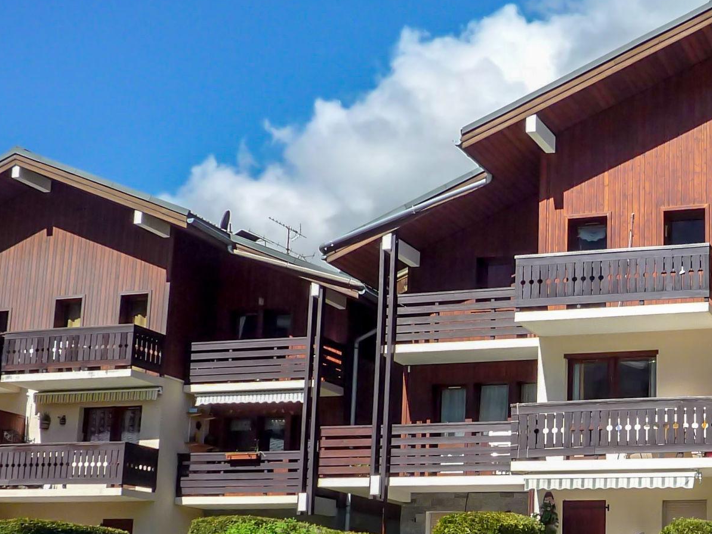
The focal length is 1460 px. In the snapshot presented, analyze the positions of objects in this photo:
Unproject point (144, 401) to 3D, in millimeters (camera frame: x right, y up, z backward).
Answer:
(-5207, -3307, -36221)

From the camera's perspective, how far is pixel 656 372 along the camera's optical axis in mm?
30035

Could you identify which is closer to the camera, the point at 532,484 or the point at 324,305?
the point at 532,484

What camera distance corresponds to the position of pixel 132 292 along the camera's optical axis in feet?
121

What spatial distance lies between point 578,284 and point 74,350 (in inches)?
517

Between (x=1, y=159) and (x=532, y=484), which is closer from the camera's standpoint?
(x=532, y=484)

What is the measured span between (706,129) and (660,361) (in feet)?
16.5

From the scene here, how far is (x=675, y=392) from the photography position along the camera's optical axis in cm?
2958

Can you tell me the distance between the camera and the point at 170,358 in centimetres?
3636

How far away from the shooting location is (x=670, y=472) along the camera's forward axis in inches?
1104

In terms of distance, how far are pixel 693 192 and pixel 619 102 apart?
274cm

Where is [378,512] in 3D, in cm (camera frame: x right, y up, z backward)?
(57, -616, -3665)

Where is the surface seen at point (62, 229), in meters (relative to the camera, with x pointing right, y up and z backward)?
(-7.63, 0.98, -38.52)

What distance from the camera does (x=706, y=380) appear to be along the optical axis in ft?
96.5

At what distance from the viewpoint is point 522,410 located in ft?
96.8

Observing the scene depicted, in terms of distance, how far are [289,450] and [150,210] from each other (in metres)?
6.75

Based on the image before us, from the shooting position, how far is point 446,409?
33.6 m

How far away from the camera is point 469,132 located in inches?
1231

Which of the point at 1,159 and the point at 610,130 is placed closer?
the point at 610,130

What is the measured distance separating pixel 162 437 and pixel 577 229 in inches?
455

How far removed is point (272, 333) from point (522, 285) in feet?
30.5
